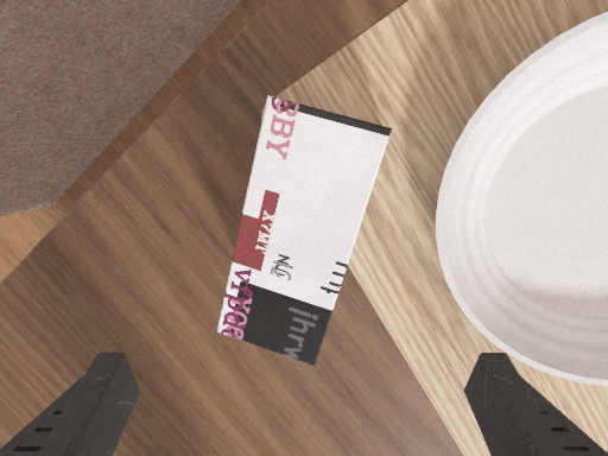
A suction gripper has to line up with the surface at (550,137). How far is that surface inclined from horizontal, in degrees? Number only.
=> 0
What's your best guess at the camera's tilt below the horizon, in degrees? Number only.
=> 72
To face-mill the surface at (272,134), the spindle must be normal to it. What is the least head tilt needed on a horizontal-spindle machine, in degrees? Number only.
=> 90
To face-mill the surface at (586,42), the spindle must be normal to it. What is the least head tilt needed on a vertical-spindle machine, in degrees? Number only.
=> 37
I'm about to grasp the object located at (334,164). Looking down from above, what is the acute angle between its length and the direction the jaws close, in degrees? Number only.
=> 75
